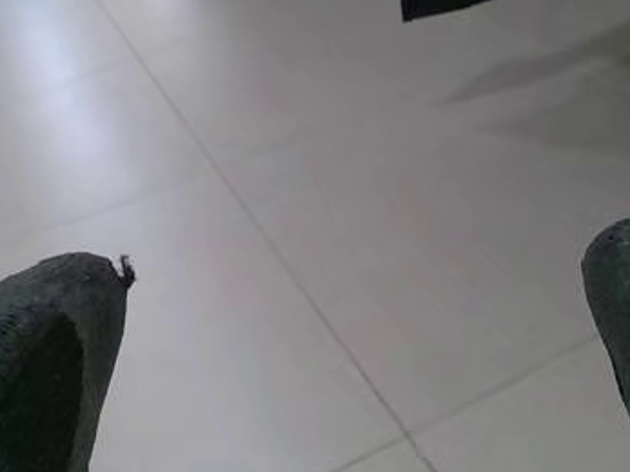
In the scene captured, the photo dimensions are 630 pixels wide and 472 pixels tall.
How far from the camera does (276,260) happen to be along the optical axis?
35.81 inches

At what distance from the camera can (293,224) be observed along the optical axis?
0.959 m

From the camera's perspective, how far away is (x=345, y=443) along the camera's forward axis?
0.703m

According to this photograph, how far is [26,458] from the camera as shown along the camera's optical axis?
0.070 meters

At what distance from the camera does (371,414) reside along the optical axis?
72.3cm

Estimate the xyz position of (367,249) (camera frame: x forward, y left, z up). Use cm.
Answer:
(89.5, -6.3, -1.5)

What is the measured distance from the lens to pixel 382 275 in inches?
33.81

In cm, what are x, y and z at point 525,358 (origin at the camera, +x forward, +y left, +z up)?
(74.0, -20.8, -12.0)

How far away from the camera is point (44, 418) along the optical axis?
0.073 metres

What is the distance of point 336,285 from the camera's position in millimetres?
859

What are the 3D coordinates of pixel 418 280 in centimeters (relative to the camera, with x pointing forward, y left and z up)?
(84.2, -11.7, -4.9)

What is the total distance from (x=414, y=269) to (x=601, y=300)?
0.764 m

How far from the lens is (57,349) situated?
0.076 m

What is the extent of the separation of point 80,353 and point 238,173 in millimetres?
1017
